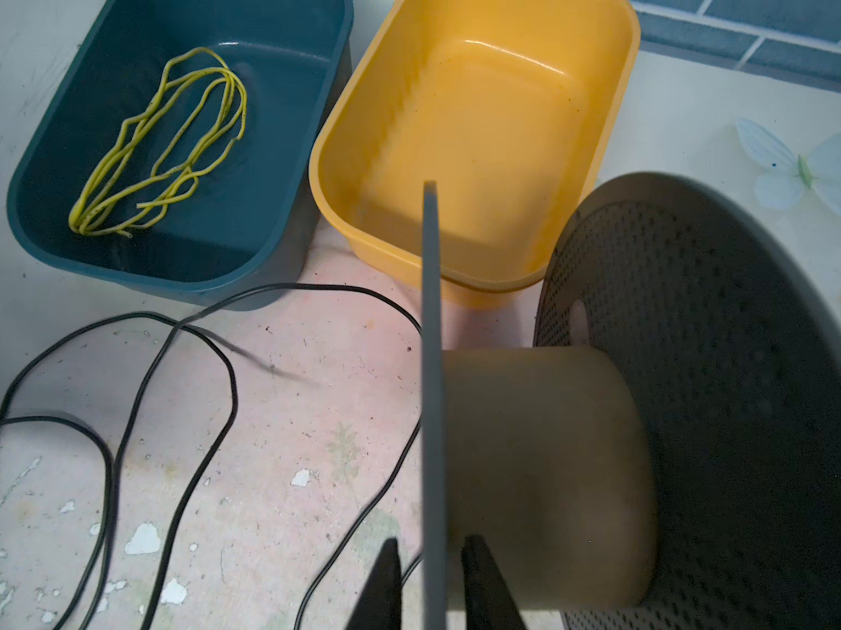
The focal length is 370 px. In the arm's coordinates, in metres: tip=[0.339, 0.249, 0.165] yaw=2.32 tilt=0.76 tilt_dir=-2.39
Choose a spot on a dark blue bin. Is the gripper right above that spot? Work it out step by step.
Dark blue bin: at (227, 243)
Where the gripper would land: (424, 556)
Offset right in the picture ≈ -0.147 m
Offset up in the picture ≈ 0.171 m
Picture right, in the arm's axes = (cos(yaw), sin(yaw)) = (cos(2.32), sin(2.32)) = (-0.681, 0.732)
Picture up, in the arm's axes = (-sin(yaw), cos(yaw)) = (-0.732, -0.681)
Move = offset right × picture right + offset up × picture up = -0.147 × (-0.681, 0.732) + 0.171 × (-0.732, -0.681) = (-0.025, -0.224) m
New position = tip + move = (0.339, 0.249) + (-0.025, -0.224) = (0.314, 0.025) m
Length of the move = √((-0.025)² + (-0.224)²) = 0.225 m
Lined up (within 0.02 m)? 0.225 ≥ 0.02, so no
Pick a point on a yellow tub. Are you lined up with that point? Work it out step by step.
Yellow tub: at (480, 101)
Where the gripper would land: (424, 556)
Offset right in the picture ≈ 0.047 m
Offset up in the picture ≈ 0.296 m
Picture right, in the arm's axes = (cos(yaw), sin(yaw)) = (cos(2.32), sin(2.32)) = (-0.681, 0.732)
Picture up, in the arm's axes = (-sin(yaw), cos(yaw)) = (-0.732, -0.681)
Move = offset right × picture right + offset up × picture up = 0.047 × (-0.681, 0.732) + 0.296 × (-0.732, -0.681) = (-0.249, -0.167) m
New position = tip + move = (0.339, 0.249) + (-0.249, -0.167) = (0.090, 0.082) m
Length of the move = √((-0.249)² + (-0.167)²) = 0.300 m
Lined up (within 0.02 m)? 0.300 ≥ 0.02, so no
